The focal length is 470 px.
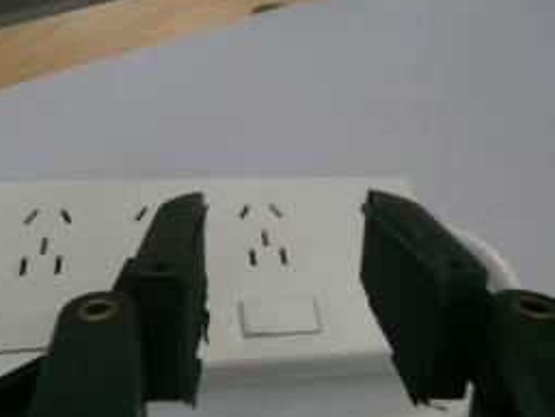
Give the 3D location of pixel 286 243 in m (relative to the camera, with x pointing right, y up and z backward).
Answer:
(0.003, -0.014, -0.196)

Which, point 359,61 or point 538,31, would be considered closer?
point 359,61

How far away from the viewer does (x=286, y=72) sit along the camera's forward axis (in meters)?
0.311

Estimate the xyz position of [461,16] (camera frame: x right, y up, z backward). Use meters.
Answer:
(0.151, 0.159, -0.400)

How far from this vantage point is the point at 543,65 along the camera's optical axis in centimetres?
37.0

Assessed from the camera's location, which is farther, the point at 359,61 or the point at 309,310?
the point at 359,61

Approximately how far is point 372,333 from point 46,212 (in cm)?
13.7

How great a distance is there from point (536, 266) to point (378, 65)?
0.167 meters

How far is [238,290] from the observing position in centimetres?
17.8

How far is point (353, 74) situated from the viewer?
32.2 centimetres

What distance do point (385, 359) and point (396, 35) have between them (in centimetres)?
26.8

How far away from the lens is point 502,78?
350 millimetres

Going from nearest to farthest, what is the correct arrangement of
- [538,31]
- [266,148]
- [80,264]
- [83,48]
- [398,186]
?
[80,264] < [398,186] < [266,148] < [83,48] < [538,31]

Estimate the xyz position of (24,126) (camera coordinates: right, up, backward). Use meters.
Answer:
(-0.138, 0.045, -0.244)

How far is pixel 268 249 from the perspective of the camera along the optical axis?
0.192 m

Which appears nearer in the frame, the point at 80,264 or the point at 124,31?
the point at 80,264

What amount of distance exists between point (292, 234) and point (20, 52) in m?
0.250

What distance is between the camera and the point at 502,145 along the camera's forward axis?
11.86 inches

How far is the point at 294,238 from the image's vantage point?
198 mm

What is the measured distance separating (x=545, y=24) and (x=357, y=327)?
1.199 feet

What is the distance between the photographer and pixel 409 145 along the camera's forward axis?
0.940 ft

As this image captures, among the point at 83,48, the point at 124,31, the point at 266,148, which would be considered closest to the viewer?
the point at 266,148

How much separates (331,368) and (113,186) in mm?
116
